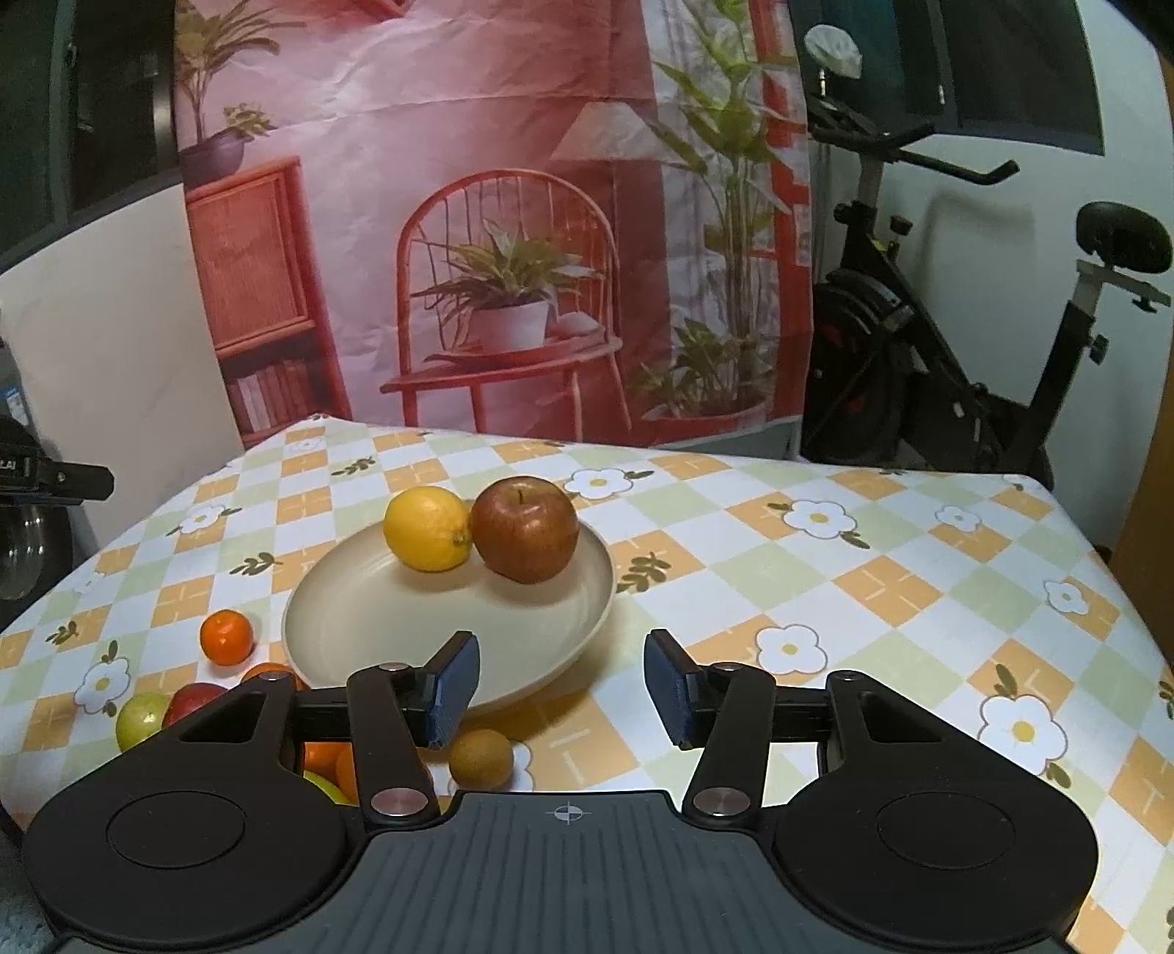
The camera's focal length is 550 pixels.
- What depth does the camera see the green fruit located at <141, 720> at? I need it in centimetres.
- 20.2 centimetres.
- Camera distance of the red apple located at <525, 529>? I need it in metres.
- 0.308 metres.
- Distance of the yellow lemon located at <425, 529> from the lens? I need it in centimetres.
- 32.7 centimetres.
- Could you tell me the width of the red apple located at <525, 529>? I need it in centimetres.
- 6.5 centimetres.
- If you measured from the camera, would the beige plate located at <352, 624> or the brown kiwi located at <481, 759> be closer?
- The brown kiwi.
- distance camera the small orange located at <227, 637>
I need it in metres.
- 0.282 metres.
